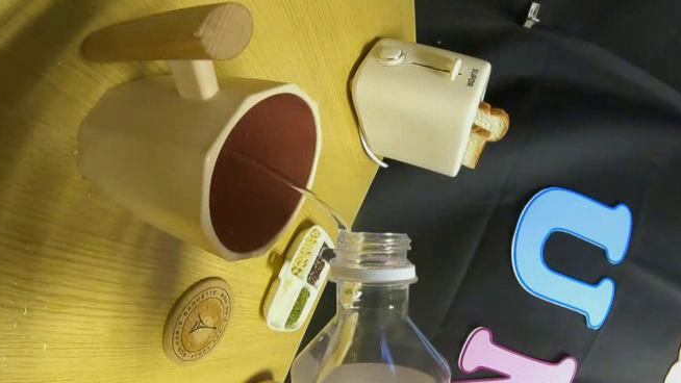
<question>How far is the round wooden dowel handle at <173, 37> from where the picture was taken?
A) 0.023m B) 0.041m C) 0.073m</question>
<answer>C</answer>
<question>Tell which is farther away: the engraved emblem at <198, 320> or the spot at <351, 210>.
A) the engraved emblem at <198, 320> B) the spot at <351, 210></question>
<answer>B</answer>
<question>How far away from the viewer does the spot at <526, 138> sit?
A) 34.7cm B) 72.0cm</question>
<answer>B</answer>
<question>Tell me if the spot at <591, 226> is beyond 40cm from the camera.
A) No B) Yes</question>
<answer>B</answer>
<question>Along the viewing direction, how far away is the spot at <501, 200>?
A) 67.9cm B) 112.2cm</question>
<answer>A</answer>
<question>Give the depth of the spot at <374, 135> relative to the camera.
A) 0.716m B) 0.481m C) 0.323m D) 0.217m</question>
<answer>B</answer>
